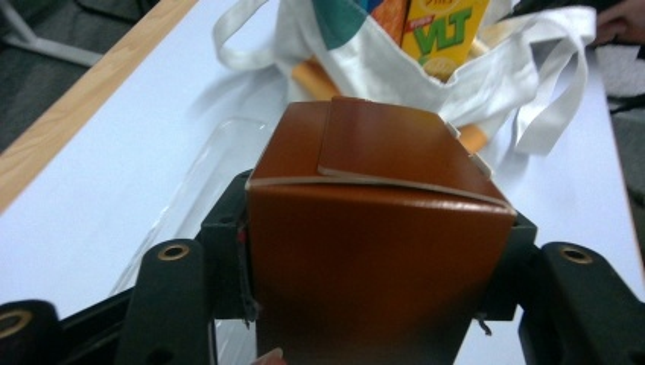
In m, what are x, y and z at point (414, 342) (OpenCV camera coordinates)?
(0.024, 0.041, 0.084)

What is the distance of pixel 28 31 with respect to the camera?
1.337 meters

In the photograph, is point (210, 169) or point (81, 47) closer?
point (210, 169)

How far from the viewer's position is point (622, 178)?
289 millimetres

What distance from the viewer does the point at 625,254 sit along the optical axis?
251 mm

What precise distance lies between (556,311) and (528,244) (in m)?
0.017

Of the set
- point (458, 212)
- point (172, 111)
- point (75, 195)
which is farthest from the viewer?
point (172, 111)

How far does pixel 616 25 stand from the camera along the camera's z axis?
0.336 m

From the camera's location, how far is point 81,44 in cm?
141.6

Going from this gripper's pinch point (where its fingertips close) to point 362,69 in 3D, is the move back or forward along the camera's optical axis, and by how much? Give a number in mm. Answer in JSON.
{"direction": "forward", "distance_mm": 113}

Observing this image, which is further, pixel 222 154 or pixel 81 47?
pixel 81 47

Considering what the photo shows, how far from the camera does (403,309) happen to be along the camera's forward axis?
0.259 ft

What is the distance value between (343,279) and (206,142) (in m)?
0.276

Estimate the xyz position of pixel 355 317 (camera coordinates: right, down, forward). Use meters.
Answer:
(0.008, 0.033, 0.080)

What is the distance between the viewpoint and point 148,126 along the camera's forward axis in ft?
1.078

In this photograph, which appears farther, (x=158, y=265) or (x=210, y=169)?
(x=210, y=169)

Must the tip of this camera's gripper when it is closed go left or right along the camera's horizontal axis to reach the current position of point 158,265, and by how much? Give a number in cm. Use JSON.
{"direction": "left", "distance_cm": 4.3}

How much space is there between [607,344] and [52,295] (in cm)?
31.3

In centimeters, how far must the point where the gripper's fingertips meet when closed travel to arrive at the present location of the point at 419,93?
11.8

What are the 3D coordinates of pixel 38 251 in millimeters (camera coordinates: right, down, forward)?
(-224, 54, 259)

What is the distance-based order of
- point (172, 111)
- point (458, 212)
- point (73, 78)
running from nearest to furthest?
1. point (458, 212)
2. point (172, 111)
3. point (73, 78)

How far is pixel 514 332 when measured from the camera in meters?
0.223

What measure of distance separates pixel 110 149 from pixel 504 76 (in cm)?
35.2

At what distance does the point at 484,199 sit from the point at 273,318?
0.056 meters

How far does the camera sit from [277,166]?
72mm

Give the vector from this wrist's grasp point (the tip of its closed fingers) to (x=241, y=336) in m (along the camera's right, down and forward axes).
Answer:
(-0.065, 0.103, 0.113)

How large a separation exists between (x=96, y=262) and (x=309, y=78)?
22.3 centimetres
